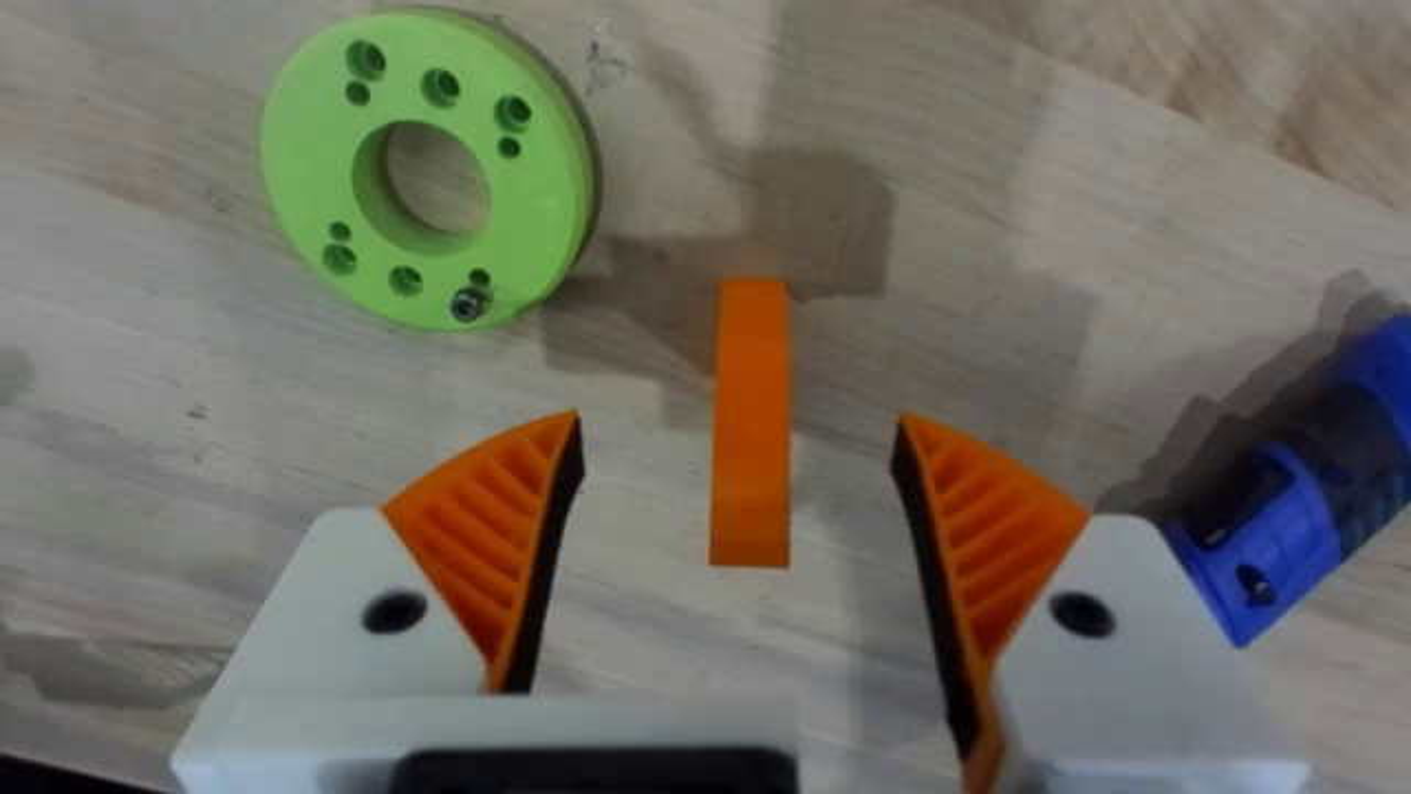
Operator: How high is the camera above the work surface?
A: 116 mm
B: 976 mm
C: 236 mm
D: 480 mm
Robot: C: 236 mm
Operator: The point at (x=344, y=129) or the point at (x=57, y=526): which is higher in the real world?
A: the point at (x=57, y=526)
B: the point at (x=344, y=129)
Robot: B: the point at (x=344, y=129)
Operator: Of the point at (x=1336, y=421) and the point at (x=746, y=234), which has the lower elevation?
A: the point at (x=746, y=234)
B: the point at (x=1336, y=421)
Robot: A: the point at (x=746, y=234)
